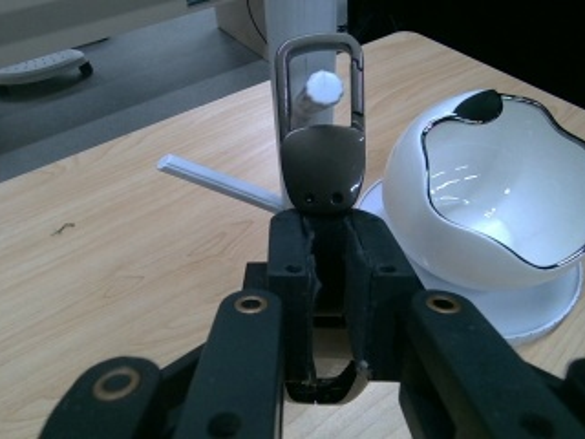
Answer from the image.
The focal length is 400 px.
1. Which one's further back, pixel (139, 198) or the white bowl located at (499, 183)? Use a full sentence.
Between pixel (139, 198) and the white bowl located at (499, 183), the greater distance from the camera belongs to pixel (139, 198).
